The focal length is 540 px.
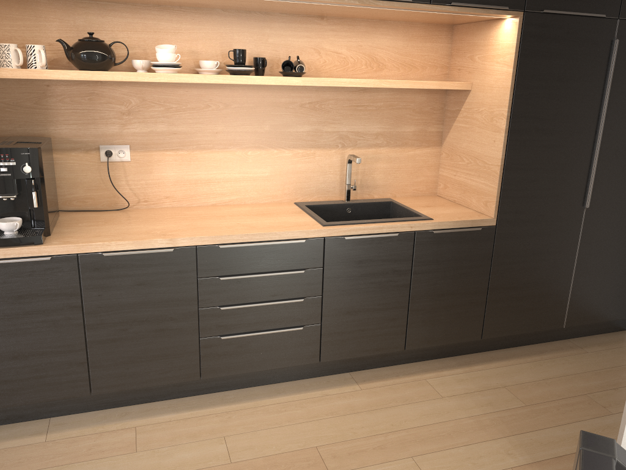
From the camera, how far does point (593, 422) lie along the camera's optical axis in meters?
2.62

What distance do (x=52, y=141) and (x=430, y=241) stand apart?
199 centimetres

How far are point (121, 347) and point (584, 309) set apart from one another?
2.71 meters

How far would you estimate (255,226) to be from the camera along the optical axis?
265 centimetres

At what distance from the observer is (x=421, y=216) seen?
2908 millimetres

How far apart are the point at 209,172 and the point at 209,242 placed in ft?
2.09

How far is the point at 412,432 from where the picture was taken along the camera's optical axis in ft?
8.20

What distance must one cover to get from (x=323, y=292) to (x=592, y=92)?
181 centimetres

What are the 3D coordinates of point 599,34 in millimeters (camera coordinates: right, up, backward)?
(1500, 1049, -2840)

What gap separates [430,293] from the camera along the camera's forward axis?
9.71 feet

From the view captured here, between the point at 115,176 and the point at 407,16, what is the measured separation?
5.73ft

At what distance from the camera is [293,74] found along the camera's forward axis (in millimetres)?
2801

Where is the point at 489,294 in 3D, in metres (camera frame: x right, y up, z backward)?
(1.01, -0.34, -3.09)

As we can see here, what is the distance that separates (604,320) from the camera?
3.45 m

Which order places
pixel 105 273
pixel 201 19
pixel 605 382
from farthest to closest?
pixel 605 382 > pixel 201 19 > pixel 105 273

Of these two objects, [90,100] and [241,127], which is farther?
[241,127]

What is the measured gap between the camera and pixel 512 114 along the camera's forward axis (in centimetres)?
281

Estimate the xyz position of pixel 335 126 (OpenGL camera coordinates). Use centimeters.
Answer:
(13, 63, -315)

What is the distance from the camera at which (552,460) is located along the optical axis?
2.35m

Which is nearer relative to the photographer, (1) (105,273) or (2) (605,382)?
(1) (105,273)

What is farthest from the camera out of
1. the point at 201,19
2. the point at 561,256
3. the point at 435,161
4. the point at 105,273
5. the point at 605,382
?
the point at 435,161

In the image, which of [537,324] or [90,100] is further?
[537,324]

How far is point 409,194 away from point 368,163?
359mm
